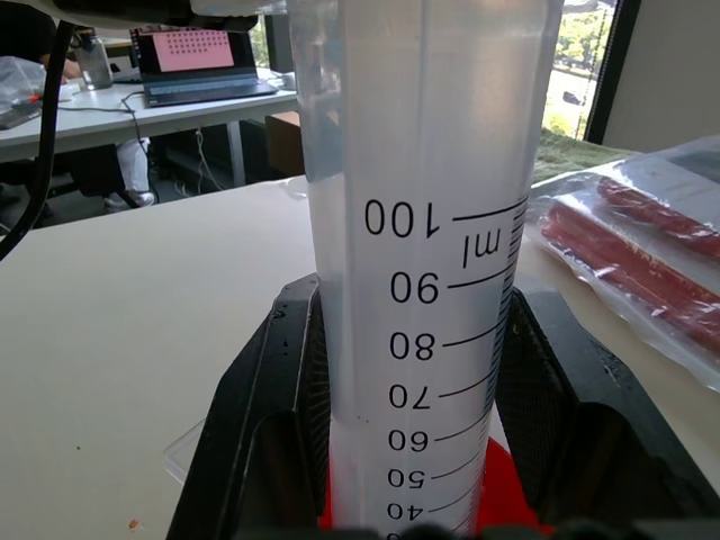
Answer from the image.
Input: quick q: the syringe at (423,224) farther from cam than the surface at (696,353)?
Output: Nope.
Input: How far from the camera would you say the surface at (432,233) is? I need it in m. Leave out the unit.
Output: 0.063
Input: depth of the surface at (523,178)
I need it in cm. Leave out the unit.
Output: 6.6
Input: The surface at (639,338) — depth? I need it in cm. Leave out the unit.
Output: 29.0
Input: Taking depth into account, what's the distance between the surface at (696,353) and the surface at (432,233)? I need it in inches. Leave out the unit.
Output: 10.6
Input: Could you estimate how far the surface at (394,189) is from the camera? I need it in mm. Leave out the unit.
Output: 62
